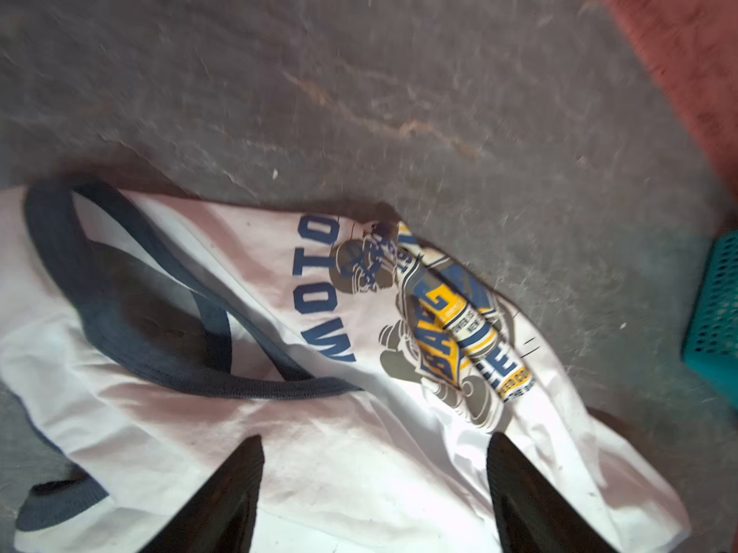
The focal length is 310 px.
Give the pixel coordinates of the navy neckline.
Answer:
(127, 307)

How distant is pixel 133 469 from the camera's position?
0.15 metres

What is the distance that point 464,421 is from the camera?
0.22 m

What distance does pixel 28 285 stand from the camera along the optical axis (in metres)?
0.13

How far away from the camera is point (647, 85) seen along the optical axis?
381 mm

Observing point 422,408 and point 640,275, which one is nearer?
point 422,408

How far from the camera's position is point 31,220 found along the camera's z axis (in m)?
0.14

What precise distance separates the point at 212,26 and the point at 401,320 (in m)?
0.22

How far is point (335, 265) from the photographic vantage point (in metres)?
0.21

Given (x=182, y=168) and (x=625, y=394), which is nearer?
(x=182, y=168)

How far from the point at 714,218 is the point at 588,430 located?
39.1 centimetres

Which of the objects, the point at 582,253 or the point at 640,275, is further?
the point at 640,275

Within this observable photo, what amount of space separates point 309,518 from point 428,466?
85 millimetres

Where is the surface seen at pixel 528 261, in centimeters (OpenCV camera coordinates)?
(16.3, -1.4, 31.4)

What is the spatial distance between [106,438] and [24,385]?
41 millimetres

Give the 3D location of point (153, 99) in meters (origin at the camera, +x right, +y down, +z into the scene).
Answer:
(-0.131, -0.101, 0.192)

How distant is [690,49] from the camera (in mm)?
367

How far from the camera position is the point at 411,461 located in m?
0.20
